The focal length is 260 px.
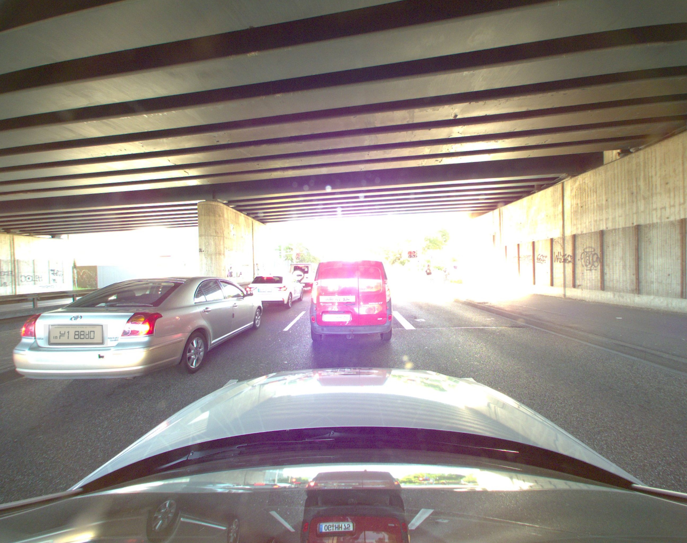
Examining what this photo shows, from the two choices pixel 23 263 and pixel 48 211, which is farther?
pixel 23 263

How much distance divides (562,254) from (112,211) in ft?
76.7

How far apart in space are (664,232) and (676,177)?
4.61 feet

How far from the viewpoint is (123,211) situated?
1516 centimetres

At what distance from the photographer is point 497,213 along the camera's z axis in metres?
14.8

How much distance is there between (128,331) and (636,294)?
12143 mm

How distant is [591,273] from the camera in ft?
29.8

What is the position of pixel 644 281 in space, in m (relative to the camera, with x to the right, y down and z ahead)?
(8.57, 0.35, 7.45)

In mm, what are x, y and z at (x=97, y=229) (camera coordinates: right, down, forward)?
(-20840, -3290, 21367)

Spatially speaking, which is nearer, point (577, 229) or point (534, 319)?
point (534, 319)

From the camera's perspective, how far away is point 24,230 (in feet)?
65.5

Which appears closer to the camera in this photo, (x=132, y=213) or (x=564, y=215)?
(x=564, y=215)

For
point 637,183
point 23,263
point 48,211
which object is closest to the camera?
point 637,183

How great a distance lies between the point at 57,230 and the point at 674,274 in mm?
35007

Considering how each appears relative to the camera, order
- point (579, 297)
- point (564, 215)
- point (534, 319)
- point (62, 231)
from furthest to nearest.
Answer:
point (62, 231) → point (564, 215) → point (579, 297) → point (534, 319)

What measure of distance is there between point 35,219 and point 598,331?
27.9 metres

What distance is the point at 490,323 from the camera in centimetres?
706

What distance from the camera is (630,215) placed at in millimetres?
7755

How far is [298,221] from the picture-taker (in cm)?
1963

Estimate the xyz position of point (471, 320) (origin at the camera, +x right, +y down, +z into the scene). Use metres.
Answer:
(3.63, 1.45, 7.55)

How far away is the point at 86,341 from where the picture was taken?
3.02 metres

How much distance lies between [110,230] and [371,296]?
2755 centimetres

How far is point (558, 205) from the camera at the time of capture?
10.4 m
